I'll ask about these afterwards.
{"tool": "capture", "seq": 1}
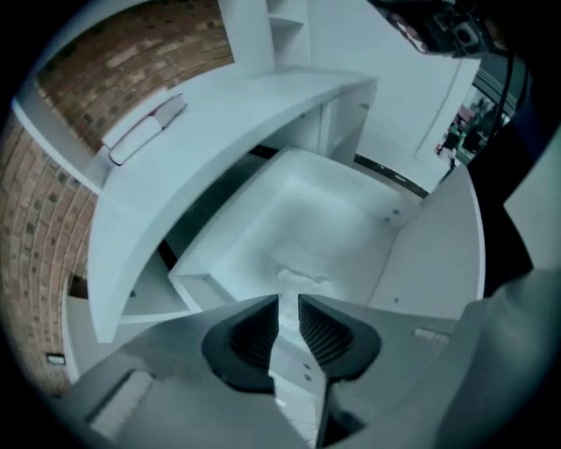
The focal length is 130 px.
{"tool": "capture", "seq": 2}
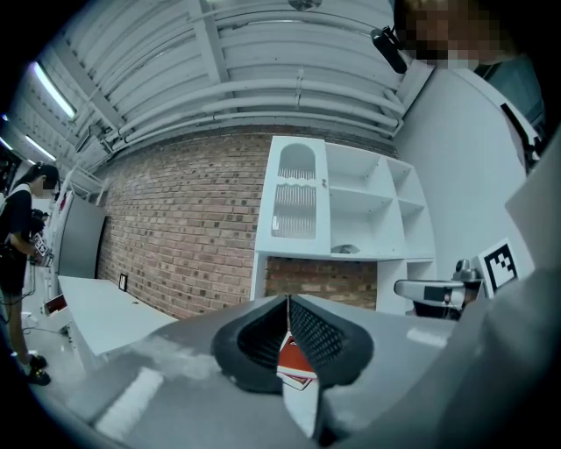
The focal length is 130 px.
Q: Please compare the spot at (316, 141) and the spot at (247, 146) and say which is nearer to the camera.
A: the spot at (316, 141)
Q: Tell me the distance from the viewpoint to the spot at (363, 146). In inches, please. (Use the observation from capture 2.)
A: 43.1in
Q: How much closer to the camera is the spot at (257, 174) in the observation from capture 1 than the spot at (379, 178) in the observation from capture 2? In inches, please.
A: 18.6in
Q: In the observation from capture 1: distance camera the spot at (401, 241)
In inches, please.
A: 7.7in
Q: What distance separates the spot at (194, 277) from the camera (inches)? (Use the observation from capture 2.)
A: 29.8in
